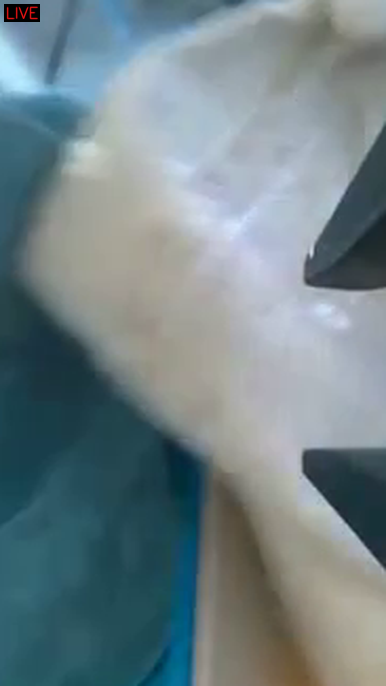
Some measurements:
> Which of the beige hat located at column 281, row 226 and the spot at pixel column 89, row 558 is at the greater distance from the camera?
The spot at pixel column 89, row 558
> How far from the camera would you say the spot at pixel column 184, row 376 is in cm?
14.1 cm
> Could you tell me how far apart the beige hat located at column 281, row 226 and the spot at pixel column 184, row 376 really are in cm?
3.7 cm
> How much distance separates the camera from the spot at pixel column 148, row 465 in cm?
20.2 cm
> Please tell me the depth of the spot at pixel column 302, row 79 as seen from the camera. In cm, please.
15.4 cm
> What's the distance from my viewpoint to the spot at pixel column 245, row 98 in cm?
15.4 cm
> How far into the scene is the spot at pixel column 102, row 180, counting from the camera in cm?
15.0 cm
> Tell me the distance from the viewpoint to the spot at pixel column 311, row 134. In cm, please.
15.3 cm
